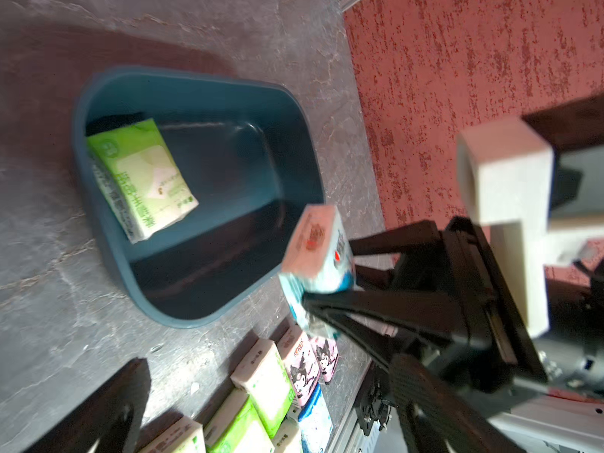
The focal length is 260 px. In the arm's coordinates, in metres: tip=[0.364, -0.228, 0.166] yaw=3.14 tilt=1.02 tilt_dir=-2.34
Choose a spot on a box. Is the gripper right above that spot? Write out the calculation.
Box: pixel (186, 319)
Going straight down, the gripper lands at: (121, 322)
Offset right in the picture ≈ 0.016 m
Offset up in the picture ≈ 0.007 m
Picture right, in the arm's axes = (cos(yaw), sin(yaw)) = (cos(3.14), sin(3.14)) = (-1.000, 0.002)
Picture up, in the arm's axes = (-sin(yaw), cos(yaw)) = (-0.002, -1.000)
Move = offset right · picture right + offset up · picture up = 0.016 · (-1.000, 0.002) + 0.007 · (-0.002, -1.000) = (-0.016, -0.007) m
New position = tip + move = (0.364, -0.228) + (-0.016, -0.007) = (0.348, -0.235) m
Distance to move = √((-0.016)² + (-0.007)²) = 0.017 m
Lined up (within 0.02 m)? 0.017 < 0.02, so yes
